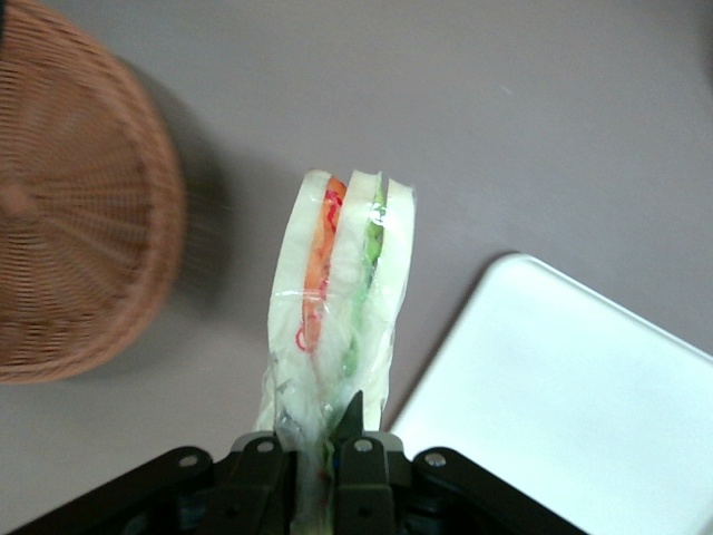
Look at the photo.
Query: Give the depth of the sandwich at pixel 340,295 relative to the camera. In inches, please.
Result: Looks like 5.6 inches.
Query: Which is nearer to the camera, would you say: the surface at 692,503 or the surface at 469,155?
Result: Pretty sure it's the surface at 469,155.
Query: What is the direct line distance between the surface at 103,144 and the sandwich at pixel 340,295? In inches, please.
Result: Somewhere around 12.4 inches.
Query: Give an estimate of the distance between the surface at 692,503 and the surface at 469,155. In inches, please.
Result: approx 17.6 inches
